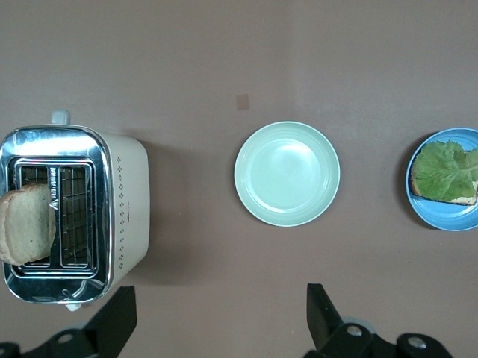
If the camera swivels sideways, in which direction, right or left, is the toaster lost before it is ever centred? Right.
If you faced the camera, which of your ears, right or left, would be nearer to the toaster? Right.
